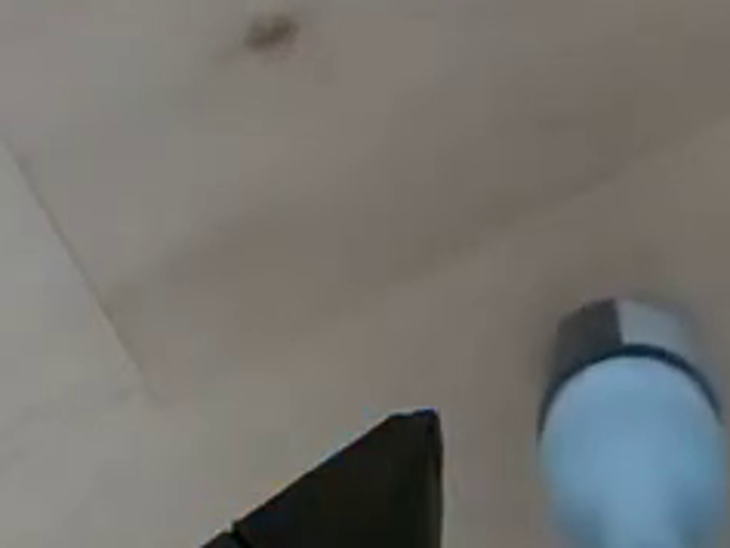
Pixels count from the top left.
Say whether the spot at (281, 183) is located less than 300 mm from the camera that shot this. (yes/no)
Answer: yes
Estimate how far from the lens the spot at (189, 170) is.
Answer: 14.2 cm
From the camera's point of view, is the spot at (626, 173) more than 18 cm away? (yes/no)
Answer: no
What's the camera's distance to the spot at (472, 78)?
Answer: 13.3 cm
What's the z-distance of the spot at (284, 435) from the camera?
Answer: 14.7 cm
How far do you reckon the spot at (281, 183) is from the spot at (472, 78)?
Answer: 3.0 cm
